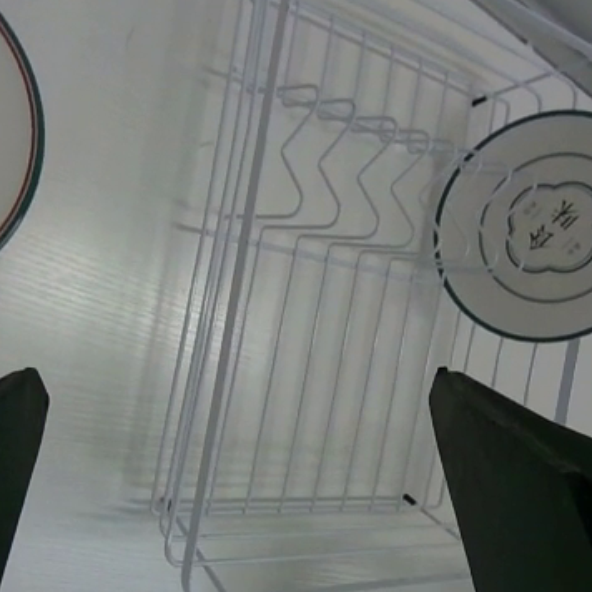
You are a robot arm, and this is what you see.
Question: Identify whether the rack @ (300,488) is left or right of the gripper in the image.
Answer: right

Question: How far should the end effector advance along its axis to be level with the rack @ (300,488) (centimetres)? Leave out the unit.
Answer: 13.9

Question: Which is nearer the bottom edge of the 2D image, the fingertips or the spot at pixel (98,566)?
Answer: the spot at pixel (98,566)

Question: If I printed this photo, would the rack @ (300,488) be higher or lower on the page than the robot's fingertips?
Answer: lower

